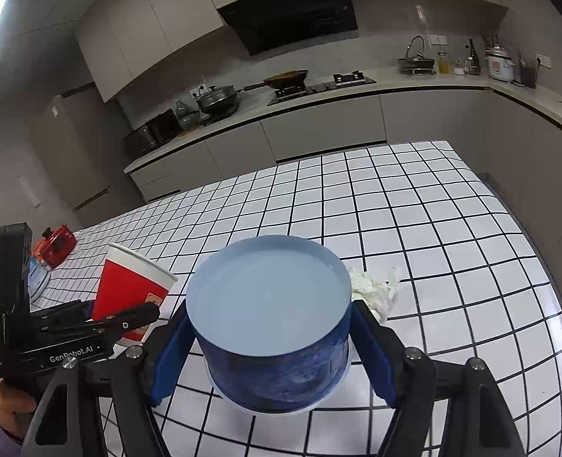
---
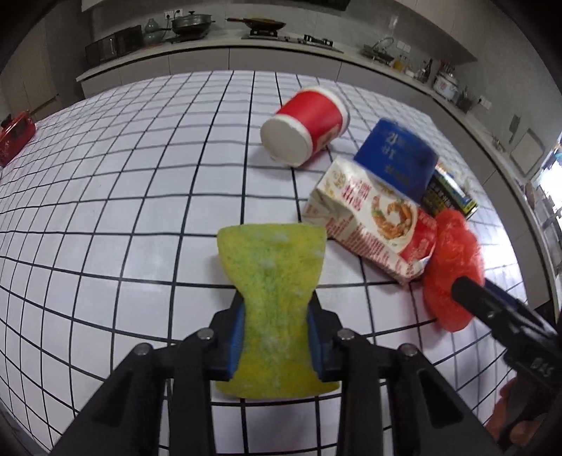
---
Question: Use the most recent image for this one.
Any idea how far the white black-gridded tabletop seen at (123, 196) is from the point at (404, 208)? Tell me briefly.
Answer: Around 24.7 cm, point to point.

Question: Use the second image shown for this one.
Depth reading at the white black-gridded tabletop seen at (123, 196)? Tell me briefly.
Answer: 16.1 cm or so.

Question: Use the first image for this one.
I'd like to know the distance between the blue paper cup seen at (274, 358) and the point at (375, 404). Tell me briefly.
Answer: ~12.6 cm

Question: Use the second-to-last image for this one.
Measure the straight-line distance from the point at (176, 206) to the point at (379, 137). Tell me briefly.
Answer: 137.3 cm or so.

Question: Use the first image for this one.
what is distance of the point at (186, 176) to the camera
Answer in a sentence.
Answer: The camera is 181.7 cm from the point at (186, 176).

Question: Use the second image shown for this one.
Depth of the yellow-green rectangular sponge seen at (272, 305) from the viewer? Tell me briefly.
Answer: Somewhere near 10.3 cm.

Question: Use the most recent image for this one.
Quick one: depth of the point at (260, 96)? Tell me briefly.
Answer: 28.5 cm from the camera.

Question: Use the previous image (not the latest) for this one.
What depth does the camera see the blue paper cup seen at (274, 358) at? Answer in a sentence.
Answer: That's 7.3 cm.

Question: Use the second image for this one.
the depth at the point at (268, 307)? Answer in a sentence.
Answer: Its depth is about 10.3 cm.

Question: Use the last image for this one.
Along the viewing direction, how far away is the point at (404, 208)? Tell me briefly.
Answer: About 15.0 cm from the camera.

